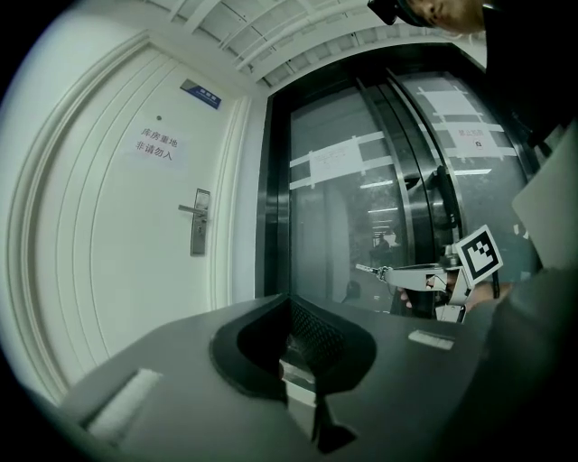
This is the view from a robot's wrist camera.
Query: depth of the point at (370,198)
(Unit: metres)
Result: 0.620 m
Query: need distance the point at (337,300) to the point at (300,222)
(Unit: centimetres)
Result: 49.9 cm
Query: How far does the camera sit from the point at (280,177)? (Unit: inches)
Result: 38.6 in
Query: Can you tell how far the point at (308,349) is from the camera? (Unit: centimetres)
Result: 7.6 cm
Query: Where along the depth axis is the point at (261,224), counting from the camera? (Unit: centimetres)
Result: 85.2 cm
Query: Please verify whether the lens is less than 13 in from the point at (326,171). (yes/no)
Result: no
